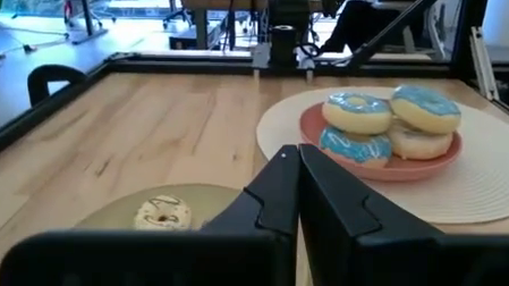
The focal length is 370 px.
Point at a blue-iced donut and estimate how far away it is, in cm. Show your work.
Location: (356, 112)
Endpoints: (322, 109), (391, 118)
Size in the image = √((391 − 322)² + (118 − 109)²) = 70 px
Real size ≈ 8.1 cm
Depth = focal length × real size / size in the image = 370 × 8.1 / 70 = 42.8 cm
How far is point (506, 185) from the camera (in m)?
0.402
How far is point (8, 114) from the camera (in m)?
2.564
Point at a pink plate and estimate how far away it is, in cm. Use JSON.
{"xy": [404, 169], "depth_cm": 38.6}
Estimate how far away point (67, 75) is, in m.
0.658
